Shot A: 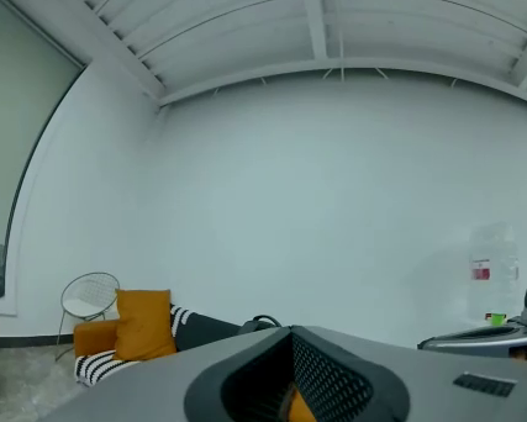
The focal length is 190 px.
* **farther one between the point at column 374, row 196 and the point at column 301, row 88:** The point at column 301, row 88.
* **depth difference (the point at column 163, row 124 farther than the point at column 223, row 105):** 1.0ft.
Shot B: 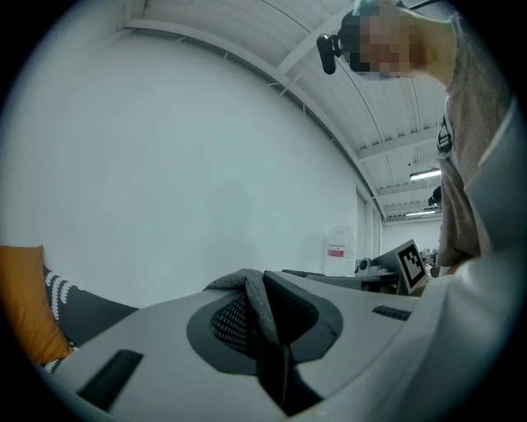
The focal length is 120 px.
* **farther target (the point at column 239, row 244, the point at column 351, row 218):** The point at column 351, row 218.
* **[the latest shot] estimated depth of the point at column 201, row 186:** 2.0ft.
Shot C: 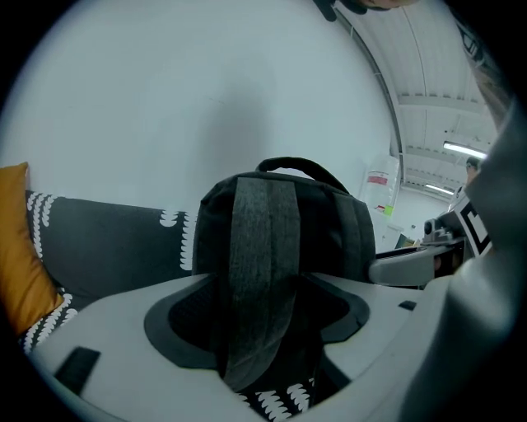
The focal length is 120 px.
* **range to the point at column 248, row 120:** 1.2ft.
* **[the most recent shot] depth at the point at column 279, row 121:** 1.4ft.
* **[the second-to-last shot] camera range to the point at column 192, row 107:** 1.9ft.
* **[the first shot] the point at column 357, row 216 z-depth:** 3.3ft.
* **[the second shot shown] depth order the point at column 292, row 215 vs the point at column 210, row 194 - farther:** The point at column 292, row 215.
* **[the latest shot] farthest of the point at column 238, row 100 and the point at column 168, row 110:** The point at column 238, row 100.
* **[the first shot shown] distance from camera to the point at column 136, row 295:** 3.6ft.
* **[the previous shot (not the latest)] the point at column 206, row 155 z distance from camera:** 2.1ft.
